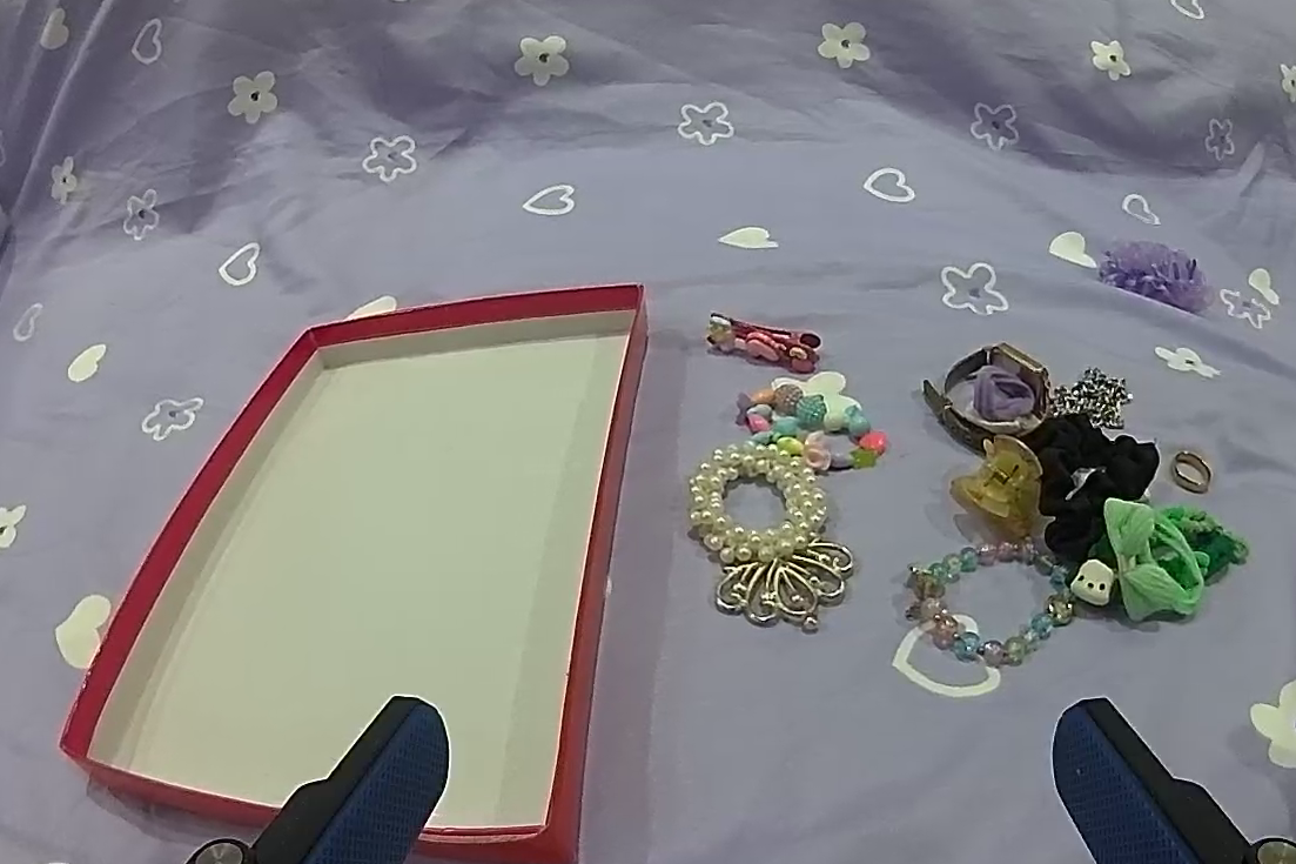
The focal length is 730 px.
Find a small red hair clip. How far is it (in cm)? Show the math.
Pixel: (761, 342)
Edges: (706, 333), (818, 355)
Size in pixels = √((818 − 706)² + (355 − 333)²) = 114 px
Real size ≈ 6.0 cm
Depth = focal length × real size / size in pixels = 730 × 6.0 / 114 = 38.4 cm
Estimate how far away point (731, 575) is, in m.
0.26
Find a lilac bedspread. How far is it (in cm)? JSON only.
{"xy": [279, 61], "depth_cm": 39.8}
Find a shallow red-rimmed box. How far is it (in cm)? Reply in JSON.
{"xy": [403, 523], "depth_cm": 28.6}
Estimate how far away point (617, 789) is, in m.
0.20
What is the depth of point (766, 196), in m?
0.47
